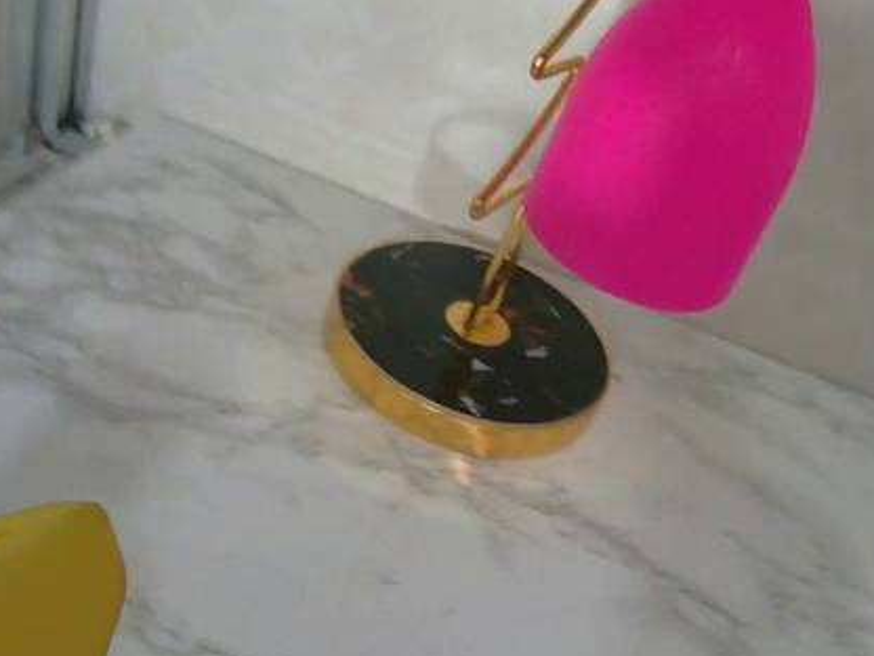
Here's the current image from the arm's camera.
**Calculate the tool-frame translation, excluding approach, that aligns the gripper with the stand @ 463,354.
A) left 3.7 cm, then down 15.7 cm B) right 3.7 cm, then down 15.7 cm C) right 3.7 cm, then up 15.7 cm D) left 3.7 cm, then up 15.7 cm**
A)

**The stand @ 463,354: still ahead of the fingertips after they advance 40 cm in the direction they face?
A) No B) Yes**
A)

